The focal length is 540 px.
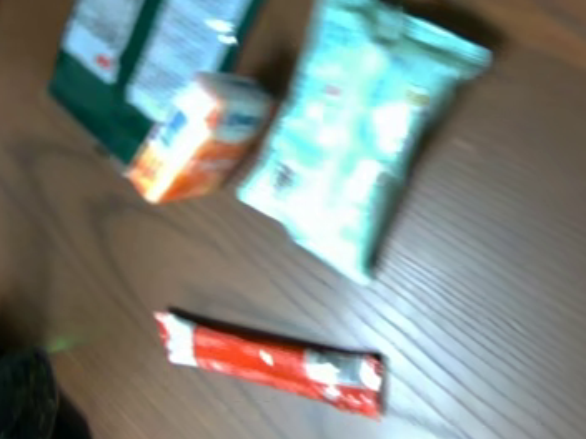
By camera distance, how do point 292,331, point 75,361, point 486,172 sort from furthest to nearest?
point 75,361 > point 292,331 > point 486,172

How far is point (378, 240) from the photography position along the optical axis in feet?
0.921

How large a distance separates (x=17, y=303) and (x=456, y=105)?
1.288 ft

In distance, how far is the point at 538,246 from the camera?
239mm

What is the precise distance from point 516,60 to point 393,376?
0.554 ft

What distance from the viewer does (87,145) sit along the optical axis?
1.292ft

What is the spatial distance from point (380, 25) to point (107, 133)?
0.213m

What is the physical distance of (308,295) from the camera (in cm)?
30.8

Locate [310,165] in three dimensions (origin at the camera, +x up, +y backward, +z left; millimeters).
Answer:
(27, -270, -9)

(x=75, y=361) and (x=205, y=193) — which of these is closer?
(x=205, y=193)

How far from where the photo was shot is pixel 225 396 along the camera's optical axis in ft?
1.147

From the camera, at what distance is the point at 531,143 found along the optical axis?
0.236 meters

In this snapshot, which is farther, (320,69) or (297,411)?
(297,411)

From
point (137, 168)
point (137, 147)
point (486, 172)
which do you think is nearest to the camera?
point (486, 172)

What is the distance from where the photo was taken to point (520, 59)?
234 mm

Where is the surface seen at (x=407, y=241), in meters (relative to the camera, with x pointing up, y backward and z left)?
(-0.011, -0.272, -0.058)

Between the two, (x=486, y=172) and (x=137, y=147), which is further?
(x=137, y=147)

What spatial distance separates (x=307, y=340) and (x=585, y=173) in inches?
6.70

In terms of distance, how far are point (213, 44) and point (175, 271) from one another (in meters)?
0.148

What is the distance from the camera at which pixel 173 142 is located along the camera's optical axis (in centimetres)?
27.9

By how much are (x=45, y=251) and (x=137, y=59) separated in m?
0.184

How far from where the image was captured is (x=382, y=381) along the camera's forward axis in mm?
289

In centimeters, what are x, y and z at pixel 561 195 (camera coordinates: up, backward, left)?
(1.1, -23.1, -11.8)
